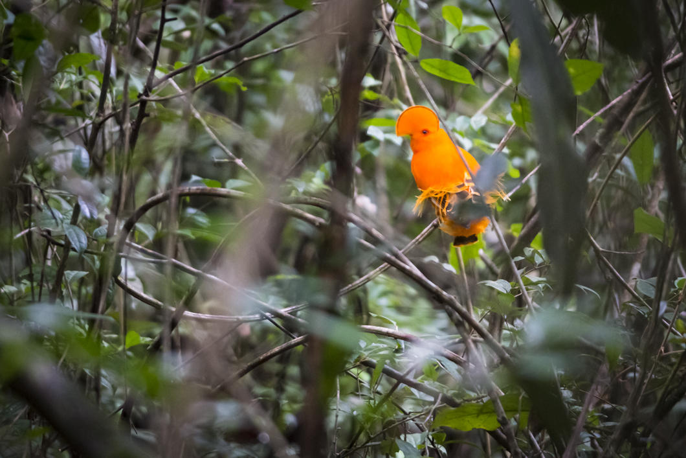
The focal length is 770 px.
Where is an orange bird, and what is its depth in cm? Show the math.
Pixel: (444, 176)
Edge pixels: (410, 106), (476, 241)
Size in the image = sqrt((476 - 410)^2 + (241 - 106)^2) = 150 px
Actual size ≈ 28.0 cm
Depth = focal length * actual size / size in the image = 770 * 28.0 / 150 = 143.7 cm
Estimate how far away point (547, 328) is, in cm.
85.8
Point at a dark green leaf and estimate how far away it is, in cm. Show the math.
Pixel: (447, 70)
Edge pixels: (420, 61), (473, 80)
Size in the image = sqrt((473 - 420)^2 + (80 - 61)^2) = 56 px
Actual size ≈ 9.7 cm
Depth = focal length * actual size / size in the image = 770 * 9.7 / 56 = 133.4 cm
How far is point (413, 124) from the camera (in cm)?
150.1
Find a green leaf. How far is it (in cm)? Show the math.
Pixel: (483, 414)
Edge pixels: (433, 422), (530, 407)
Size in the image = sqrt((530 - 433)^2 + (422 - 407)^2) = 98 px
Actual size ≈ 14.9 cm
Depth = focal length * actual size / size in the image = 770 * 14.9 / 98 = 117.1 cm
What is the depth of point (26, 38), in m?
1.156
